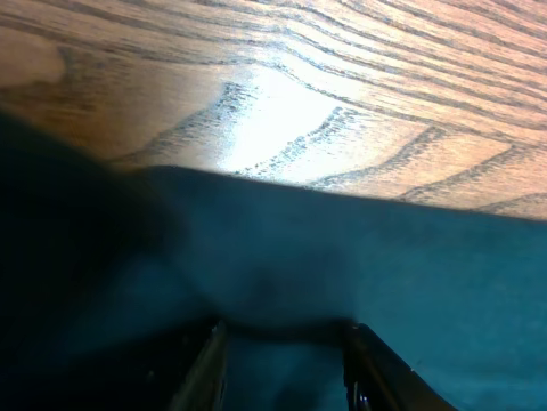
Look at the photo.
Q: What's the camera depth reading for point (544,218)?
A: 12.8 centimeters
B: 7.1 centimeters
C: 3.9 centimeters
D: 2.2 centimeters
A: A
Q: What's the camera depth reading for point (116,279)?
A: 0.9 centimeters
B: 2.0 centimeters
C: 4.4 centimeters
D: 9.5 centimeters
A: D
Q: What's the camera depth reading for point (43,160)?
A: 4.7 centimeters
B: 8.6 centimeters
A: B
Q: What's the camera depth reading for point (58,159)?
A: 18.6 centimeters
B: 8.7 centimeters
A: B
